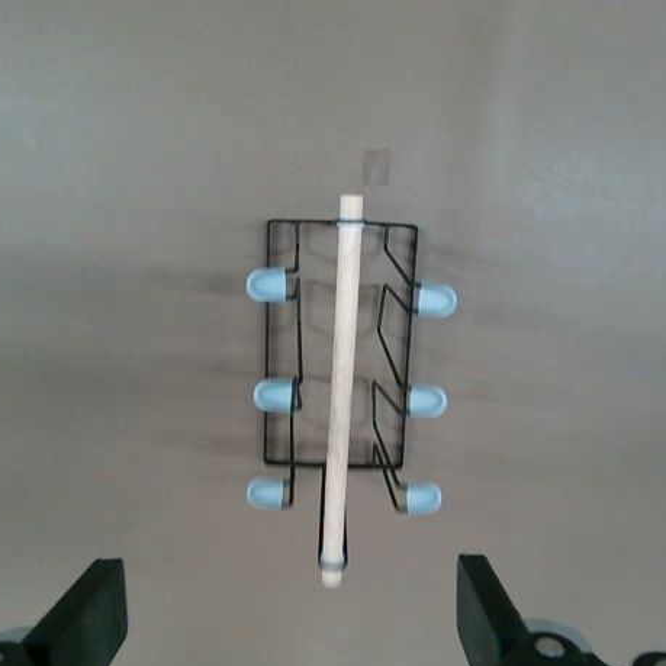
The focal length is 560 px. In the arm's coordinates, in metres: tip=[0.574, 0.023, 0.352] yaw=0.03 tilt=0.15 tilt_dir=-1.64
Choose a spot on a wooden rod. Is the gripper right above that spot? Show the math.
Wooden rod: pixel (340, 383)
Going straight down, the gripper lands at: (323, 330)
Gap right in the image: about 0.015 m
Gap up in the image: about -0.002 m
Image right, in the arm's axes = (cos(yaw), sin(yaw)) = (cos(0.03), sin(0.03)) = (1.000, 0.030)
Image up, in the arm's axes = (-sin(yaw), cos(yaw)) = (-0.030, 1.000)
Move = gap right * image right + gap up * image up = 0.015 * (1.000, 0.030) + (-0.002) * (-0.030, 1.000) = (0.015, -0.002) m
New position = tip + move = (0.574, 0.023) + (0.015, -0.002) = (0.589, 0.021) m
Length of the move = sqrt(0.015^2 + (-0.002)^2) = 0.015 m
Lined up (within 0.02 m)? 0.015 < 0.02, so yes
